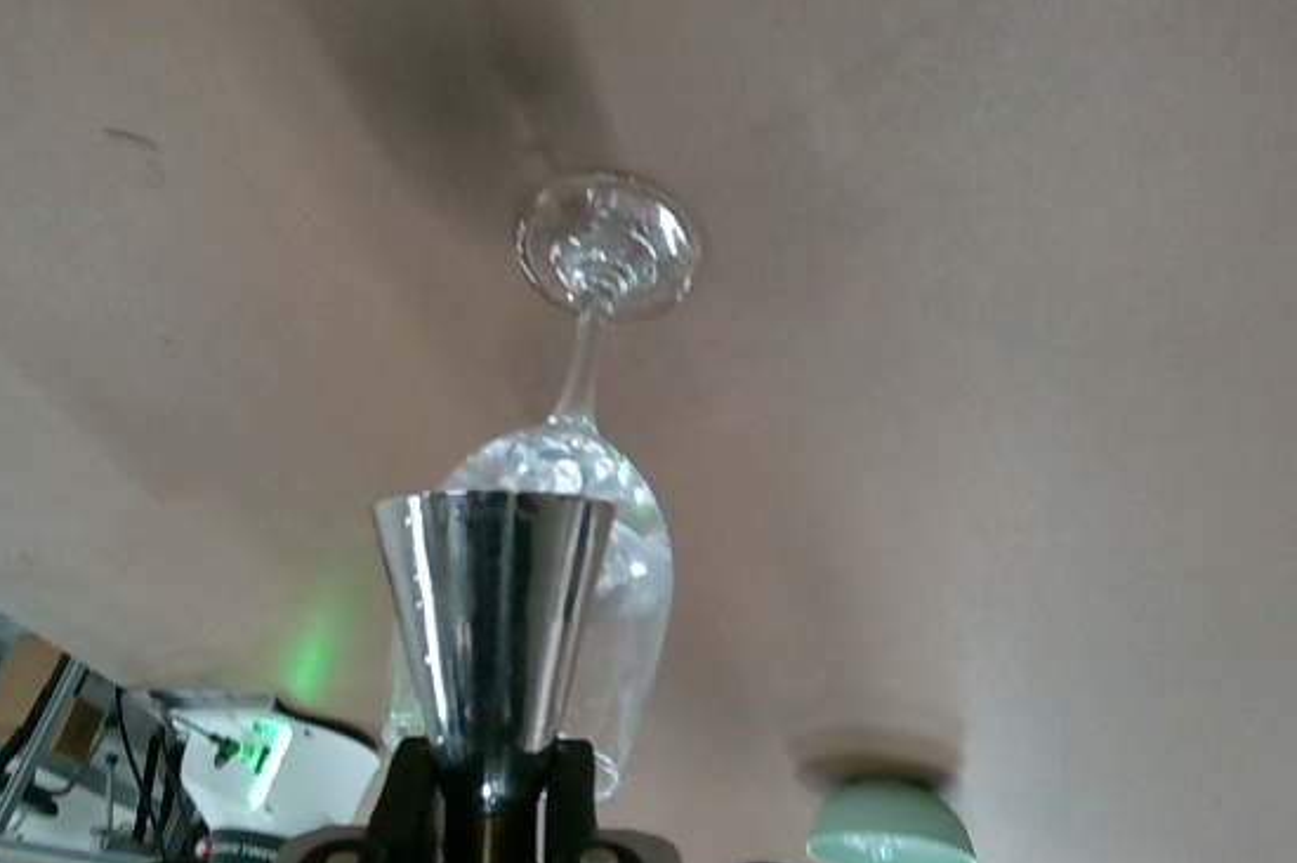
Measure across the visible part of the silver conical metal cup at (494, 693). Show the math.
Actual span ~ 4.9 cm
Edge pixels: (494, 491), (494, 809)
Span in the image = 809 - 491 = 318 px
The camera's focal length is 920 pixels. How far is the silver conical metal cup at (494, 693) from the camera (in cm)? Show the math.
Depth = focal length * actual span / span in the image = 920 * 4.9 / 318 = 14.2 cm
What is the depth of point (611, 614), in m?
0.264
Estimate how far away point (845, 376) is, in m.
0.377
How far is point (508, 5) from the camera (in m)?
0.272
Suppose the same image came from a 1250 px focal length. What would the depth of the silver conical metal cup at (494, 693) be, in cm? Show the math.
Depth = focal length * actual span / span in the image = 1250 * 4.9 / 318 = 19.3 cm
